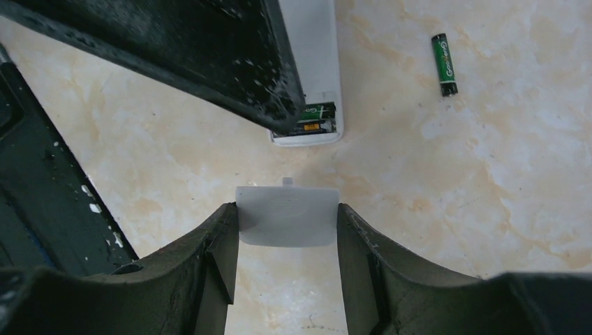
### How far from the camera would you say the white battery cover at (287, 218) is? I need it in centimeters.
14.7 cm

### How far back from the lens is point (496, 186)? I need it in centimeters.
21.3 cm

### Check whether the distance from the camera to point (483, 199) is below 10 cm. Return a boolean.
False

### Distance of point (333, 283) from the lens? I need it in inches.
9.0 in

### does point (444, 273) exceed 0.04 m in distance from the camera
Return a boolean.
True

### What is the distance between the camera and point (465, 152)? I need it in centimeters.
21.5 cm

